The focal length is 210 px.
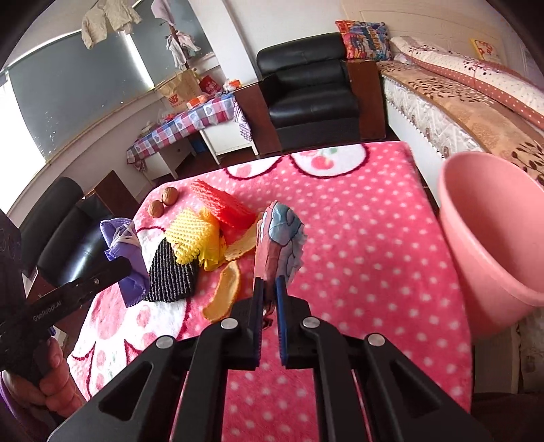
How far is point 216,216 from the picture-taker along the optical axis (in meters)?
0.252

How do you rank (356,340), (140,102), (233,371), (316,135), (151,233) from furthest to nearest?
(140,102), (316,135), (151,233), (233,371), (356,340)

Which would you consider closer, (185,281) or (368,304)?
(368,304)

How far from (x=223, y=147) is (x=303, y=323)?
168.1 centimetres

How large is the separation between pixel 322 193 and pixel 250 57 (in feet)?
6.211

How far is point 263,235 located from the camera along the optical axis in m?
0.150

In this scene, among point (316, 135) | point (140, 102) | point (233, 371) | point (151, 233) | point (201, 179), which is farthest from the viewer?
point (140, 102)

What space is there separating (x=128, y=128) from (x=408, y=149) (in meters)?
2.317

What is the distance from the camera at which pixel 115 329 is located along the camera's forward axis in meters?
0.212

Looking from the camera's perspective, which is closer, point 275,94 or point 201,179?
point 201,179

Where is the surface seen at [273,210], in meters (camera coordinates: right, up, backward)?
(0.002, 0.015, -0.156)

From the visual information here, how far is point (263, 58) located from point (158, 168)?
141.2 centimetres

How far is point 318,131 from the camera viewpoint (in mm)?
1213

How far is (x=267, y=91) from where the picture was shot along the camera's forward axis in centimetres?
116.7

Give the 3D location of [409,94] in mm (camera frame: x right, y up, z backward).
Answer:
(585, 575, -595)

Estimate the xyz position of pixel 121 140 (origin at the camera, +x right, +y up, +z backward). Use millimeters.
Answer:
(-1469, 889, -1538)

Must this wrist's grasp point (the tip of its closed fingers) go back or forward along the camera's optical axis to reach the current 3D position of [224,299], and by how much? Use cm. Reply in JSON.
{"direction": "forward", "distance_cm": 6.3}

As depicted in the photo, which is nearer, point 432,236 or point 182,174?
point 432,236

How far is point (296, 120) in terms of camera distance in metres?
1.176

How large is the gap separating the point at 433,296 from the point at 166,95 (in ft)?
6.886

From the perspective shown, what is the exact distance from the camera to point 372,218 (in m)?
0.206

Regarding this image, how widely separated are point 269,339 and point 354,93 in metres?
1.310

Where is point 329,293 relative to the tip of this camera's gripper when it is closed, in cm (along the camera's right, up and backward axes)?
(5.0, -1.8, -4.2)

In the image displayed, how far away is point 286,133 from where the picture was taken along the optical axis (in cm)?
127.8

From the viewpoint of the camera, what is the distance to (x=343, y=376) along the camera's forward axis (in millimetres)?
51

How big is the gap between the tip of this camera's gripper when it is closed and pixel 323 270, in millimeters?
78

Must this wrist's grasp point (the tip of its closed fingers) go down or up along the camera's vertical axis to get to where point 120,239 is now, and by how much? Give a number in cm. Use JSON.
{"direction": "up", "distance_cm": 2.8}
